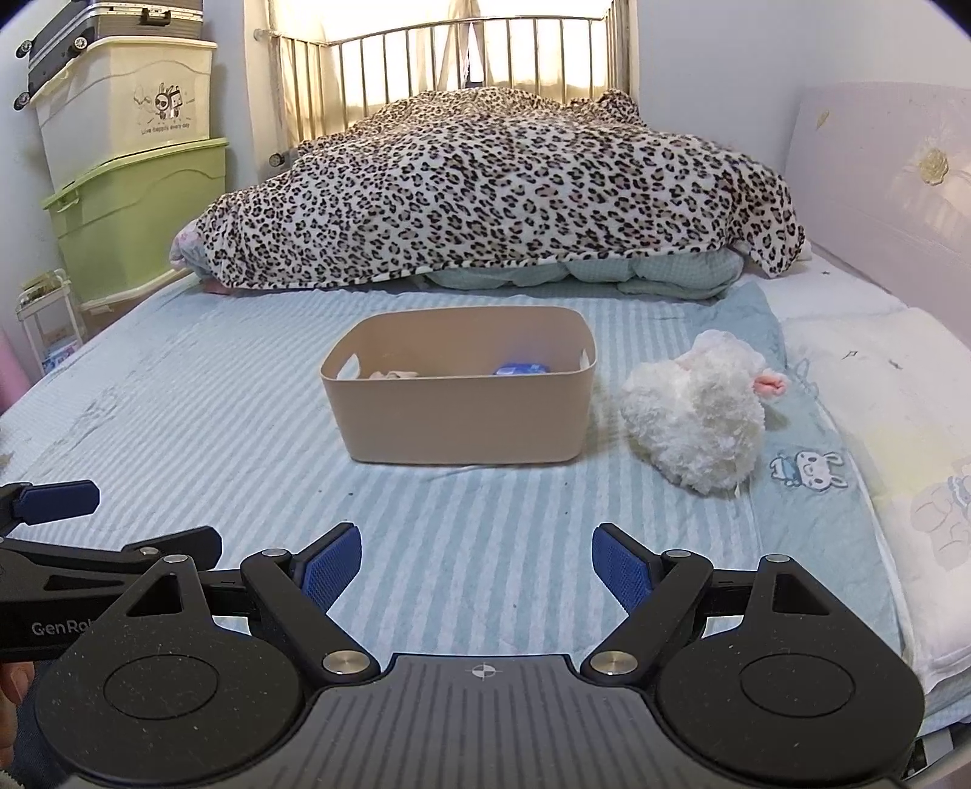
Hey, can you tell me if the beige plastic bin located at (463, 411) is wider than 16 inches? (yes/no)
No

Given the beige plastic bin located at (463, 411), is the white fluffy plush toy located at (696, 415) left or right of it in the image?
Right

